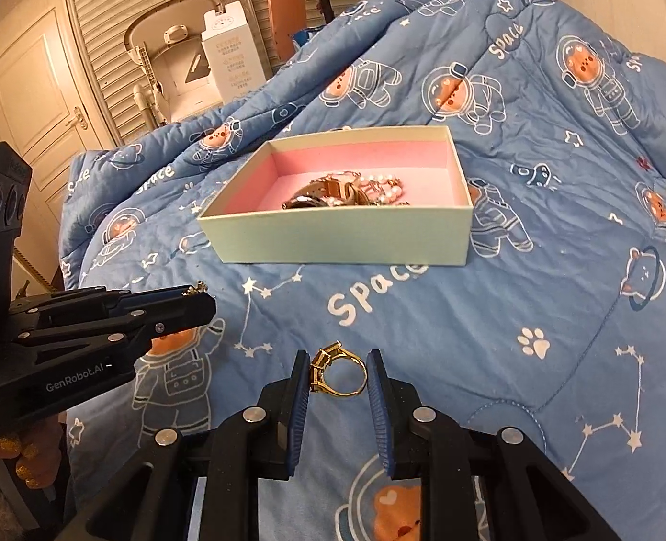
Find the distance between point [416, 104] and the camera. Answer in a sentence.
The depth is 31.0 cm.
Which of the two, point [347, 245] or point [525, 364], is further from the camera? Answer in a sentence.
I think point [347, 245].
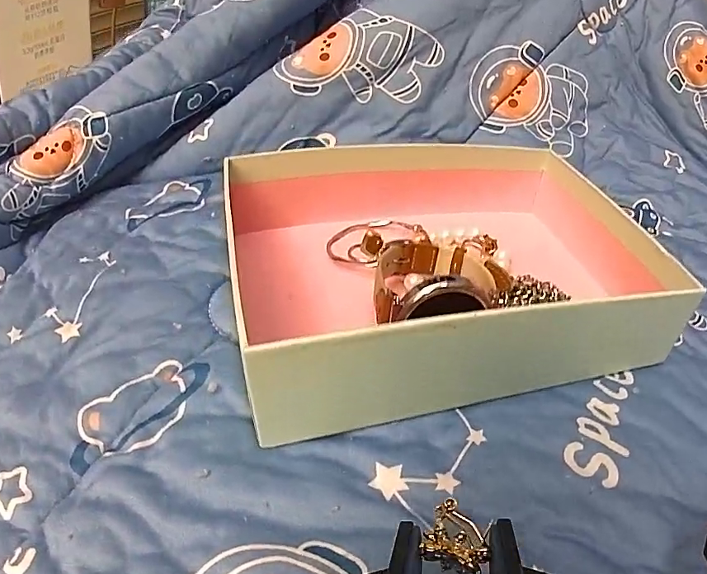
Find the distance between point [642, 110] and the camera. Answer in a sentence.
The depth is 38.2 cm.
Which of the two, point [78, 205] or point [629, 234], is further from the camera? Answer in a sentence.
I think point [78, 205].
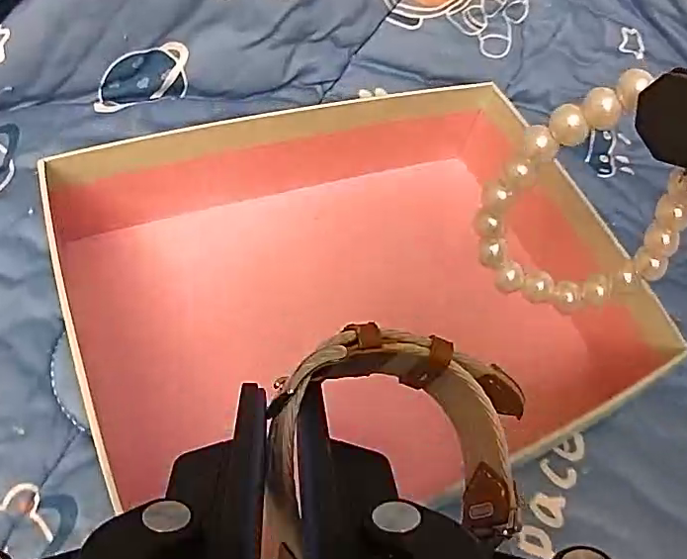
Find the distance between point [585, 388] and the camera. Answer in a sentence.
The depth is 24.2 cm.
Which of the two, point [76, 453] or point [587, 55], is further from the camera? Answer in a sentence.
I think point [587, 55].
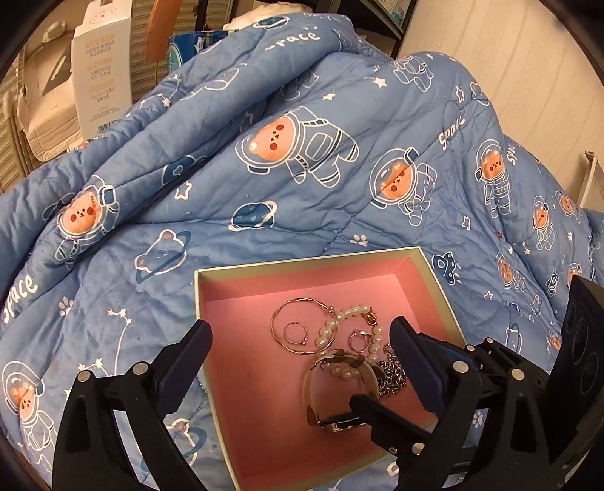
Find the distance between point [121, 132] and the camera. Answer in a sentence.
The depth is 16.6 cm.
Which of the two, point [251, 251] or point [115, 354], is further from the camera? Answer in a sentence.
I think point [251, 251].
